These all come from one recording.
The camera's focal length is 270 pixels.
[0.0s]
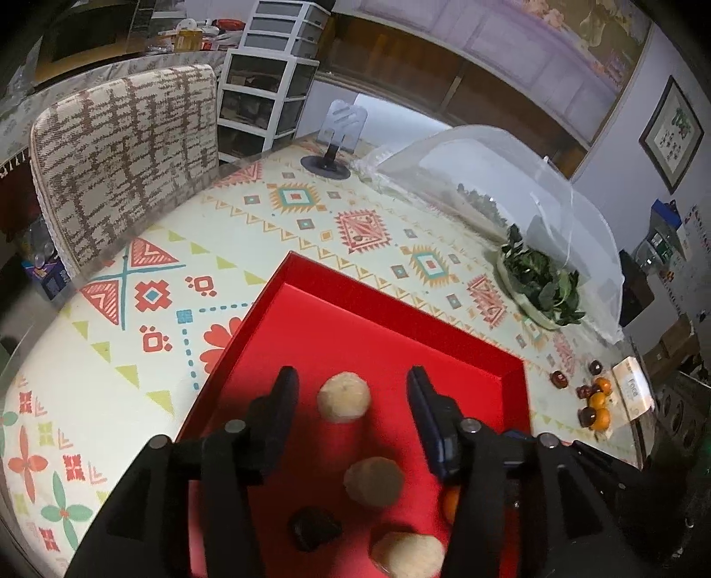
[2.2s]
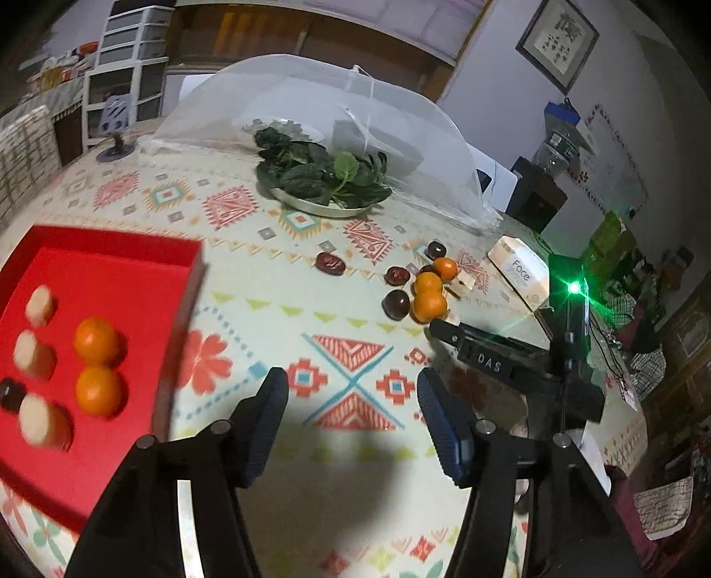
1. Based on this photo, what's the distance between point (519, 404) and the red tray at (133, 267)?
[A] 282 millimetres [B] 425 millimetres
B
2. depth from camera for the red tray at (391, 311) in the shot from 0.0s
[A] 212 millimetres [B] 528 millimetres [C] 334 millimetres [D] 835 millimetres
A
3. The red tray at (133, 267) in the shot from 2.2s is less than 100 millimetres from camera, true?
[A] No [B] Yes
A
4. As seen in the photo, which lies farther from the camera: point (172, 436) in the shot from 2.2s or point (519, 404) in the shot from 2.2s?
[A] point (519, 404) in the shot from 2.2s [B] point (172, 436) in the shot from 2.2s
A
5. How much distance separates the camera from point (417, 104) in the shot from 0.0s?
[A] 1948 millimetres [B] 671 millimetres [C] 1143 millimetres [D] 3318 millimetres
C
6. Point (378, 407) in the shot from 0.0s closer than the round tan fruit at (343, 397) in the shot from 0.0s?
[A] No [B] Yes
A
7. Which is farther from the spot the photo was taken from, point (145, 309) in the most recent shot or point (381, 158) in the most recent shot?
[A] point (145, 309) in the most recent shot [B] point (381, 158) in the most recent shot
B
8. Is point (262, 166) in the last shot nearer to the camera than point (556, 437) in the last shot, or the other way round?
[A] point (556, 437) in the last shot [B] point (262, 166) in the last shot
A
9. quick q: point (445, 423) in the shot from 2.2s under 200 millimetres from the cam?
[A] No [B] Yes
B
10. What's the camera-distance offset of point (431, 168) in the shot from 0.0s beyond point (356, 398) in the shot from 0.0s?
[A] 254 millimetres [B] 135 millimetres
A
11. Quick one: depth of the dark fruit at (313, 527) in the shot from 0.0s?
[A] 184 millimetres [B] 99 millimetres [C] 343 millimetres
B
